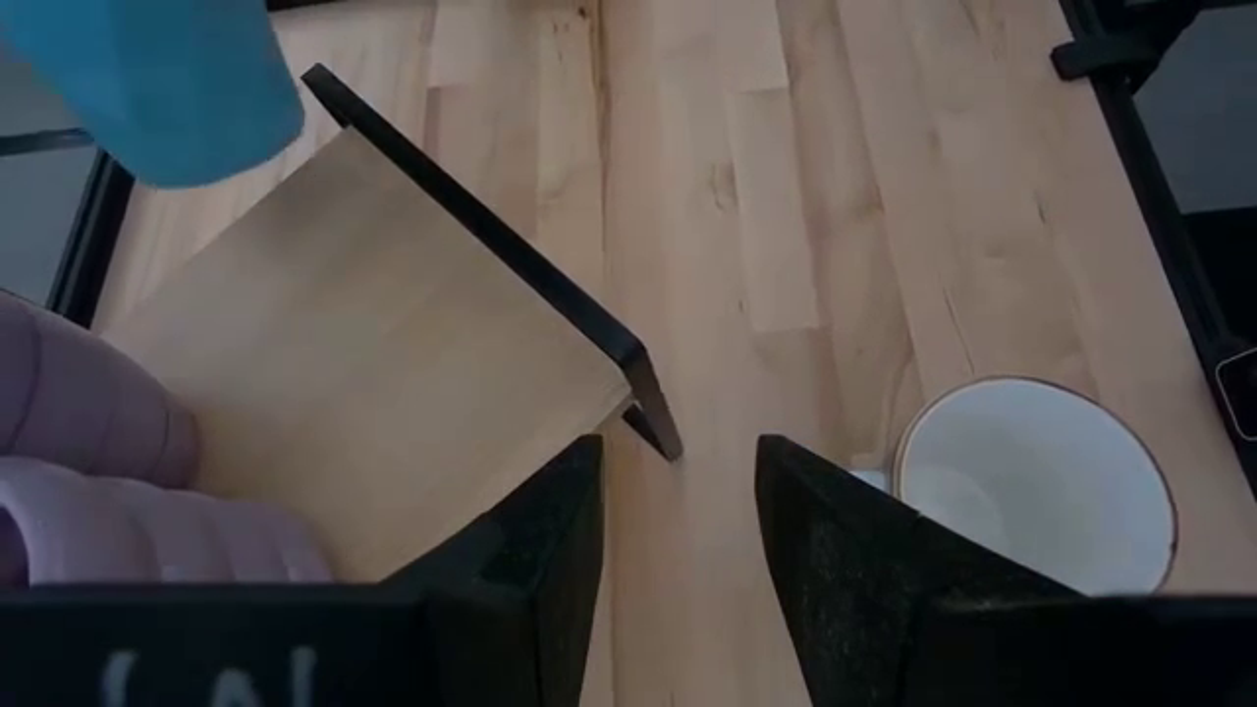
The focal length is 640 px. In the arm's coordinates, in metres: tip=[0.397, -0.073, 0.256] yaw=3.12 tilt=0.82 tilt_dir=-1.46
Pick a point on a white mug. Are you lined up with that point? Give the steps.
White mug: pixel (1024, 468)
Going straight down, the gripper lands at: (721, 608)
Gap right in the picture ≈ 0.123 m
Gap up in the picture ≈ 0.041 m
Picture right, in the arm's axes = (cos(yaw), sin(yaw)) = (cos(3.12), sin(3.12)) = (-1.000, 0.022)
Picture up, in the arm's axes = (-sin(yaw), cos(yaw)) = (-0.022, -1.000)
Move = gap right × picture right + gap up × picture up = 0.123 × (-1.000, 0.022) + 0.041 × (-0.022, -1.000) = (-0.124, -0.038) m
Target = tip + move = (0.397, -0.073) + (-0.124, -0.038) = (0.273, -0.111) m
Distance to move = √((-0.124)² + (-0.038)²) = 0.130 m
Lined up (within 0.02 m)? 0.130 ≥ 0.02, so no
